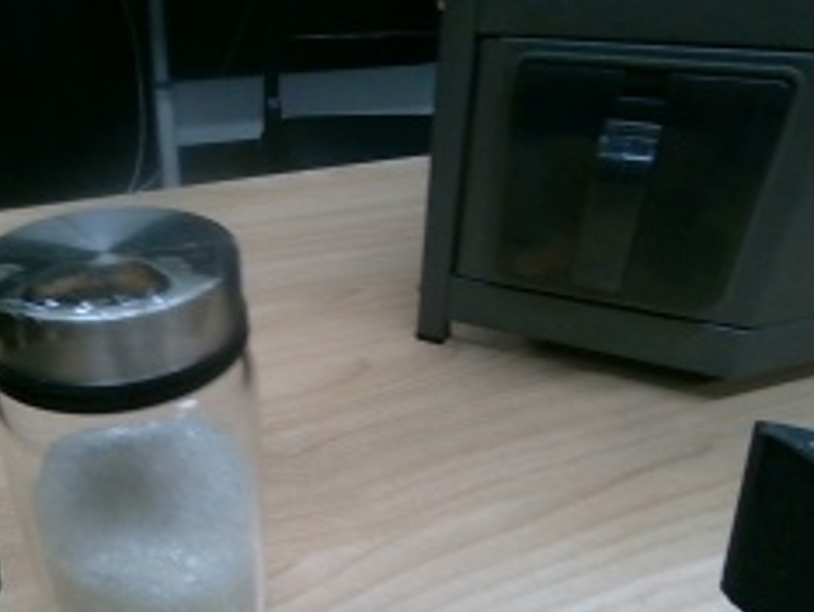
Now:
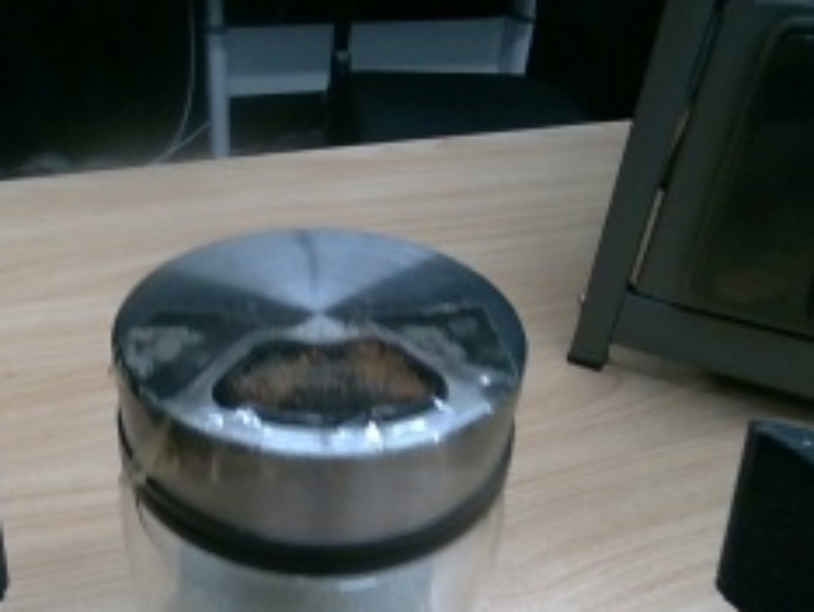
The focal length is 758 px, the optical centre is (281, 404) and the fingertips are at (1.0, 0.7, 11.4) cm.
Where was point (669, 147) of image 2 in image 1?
[460, 158]
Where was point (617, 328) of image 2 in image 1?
[450, 307]
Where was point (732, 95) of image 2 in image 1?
[495, 114]
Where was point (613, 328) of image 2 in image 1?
[447, 307]
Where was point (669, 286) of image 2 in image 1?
[481, 269]
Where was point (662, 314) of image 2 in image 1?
[482, 292]
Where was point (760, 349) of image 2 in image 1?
[555, 314]
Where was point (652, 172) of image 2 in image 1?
[452, 178]
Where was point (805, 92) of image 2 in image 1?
[542, 109]
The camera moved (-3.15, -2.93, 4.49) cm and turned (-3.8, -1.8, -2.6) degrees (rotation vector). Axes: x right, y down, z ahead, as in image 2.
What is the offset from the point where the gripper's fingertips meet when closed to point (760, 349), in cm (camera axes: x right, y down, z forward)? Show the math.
In image 1: (555, 314)
Lens distortion: small
Corrected for the turn = (555, 314) rotated by (3.8, 1.8, 2.6) degrees = (590, 275)
Shift in x = 590 - 760 = -170 px
Pixels from centre = 590 - 281 = 309 px
Depth = (focal length · move right - pixels from centre · move ahead) / shift = (758 · (-3.15) - 309 · 4.49) / (-170) = (-2387.7 - 1387.41) / (-170) = -3775.11 / (-170) = 22.2 cm
Right of the camera = (x - centre x) · depth / focal length = (760 - 281) · 22.2 / 758 = 14.0 cm
Down from the camera = (y - centre y) · depth / focal length = (349 - 404) · 22.2 / 758 = -1.6 cm
From the fingertips = (right, down, depth) - fingertips = (14.0, -1.6, 22.2) - (1.0, 0.7, 11.4) = (13.0, -2.3, 10.8) cm
Between the fingers? no
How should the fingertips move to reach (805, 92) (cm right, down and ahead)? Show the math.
In image 1: (542, 109)
Lens distortion: small
Corrected for the turn = (542, 109) rotated by (3.8, 1.8, 2.6) degrees = (592, 59)
Shift in x = 592 - 805 = -213 px
Pixels from centre = 592 - 281 = 311 px
Depth = (focal length · move right - pixels from centre · move ahead) / shift = (758 · (-3.15) - 311 · 4.49) / (-213) = (-2387.7 - 1396.39) / (-213) = -3784.09 / (-213) = 17.8 cm
Right of the camera = (x - centre x) · depth / focal length = (805 - 281) · 17.8 / 758 = 12.3 cm
Down from the camera = (y - centre y) · depth / focal length = (92 - 404) · 17.8 / 758 = -7.3 cm
From the fingertips = (right, down, depth) - fingertips = (12.3, -7.3, 17.8) - (1.0, 0.7, 11.4) = (11.3, -8.0, 6.4) cm
Between the fingers? no
